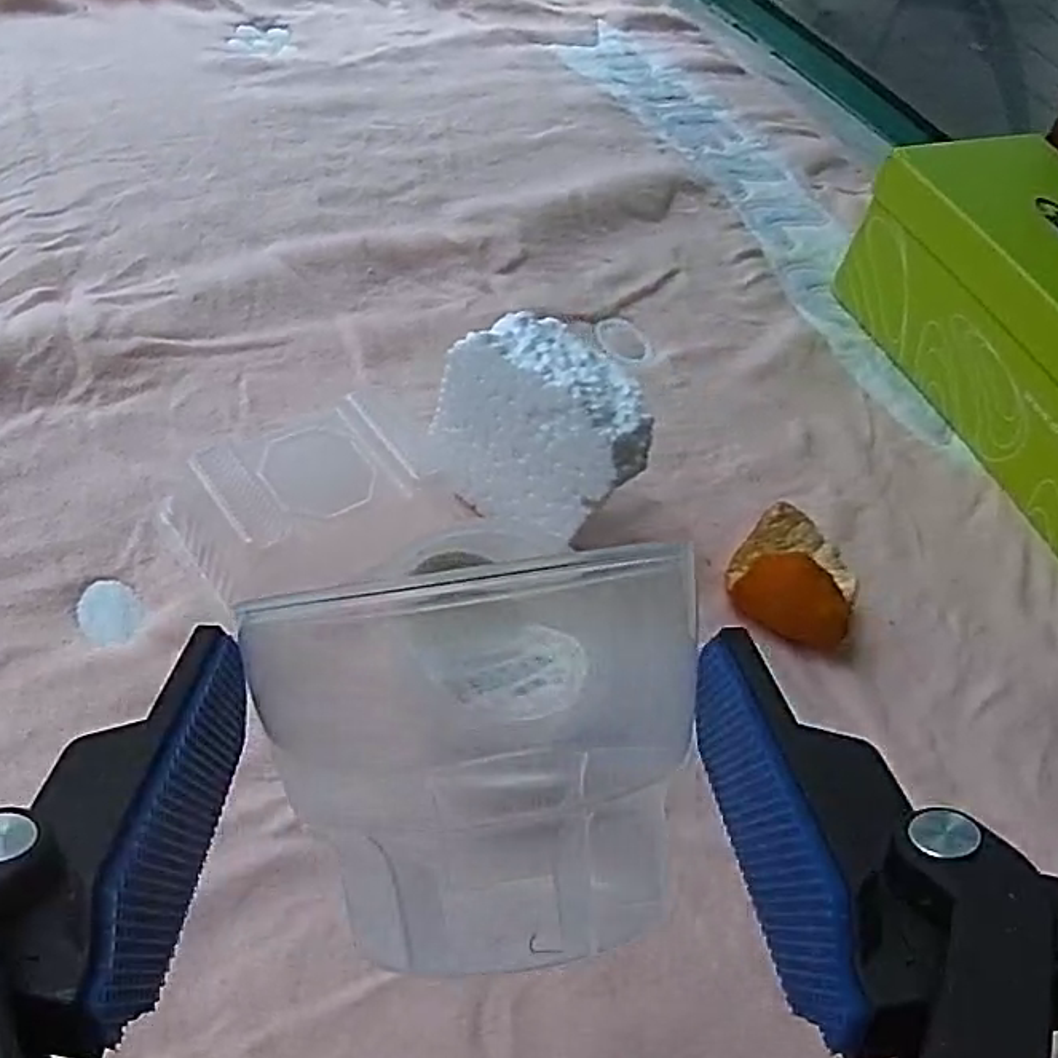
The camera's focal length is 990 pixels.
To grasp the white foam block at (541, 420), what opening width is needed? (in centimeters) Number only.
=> 6.4
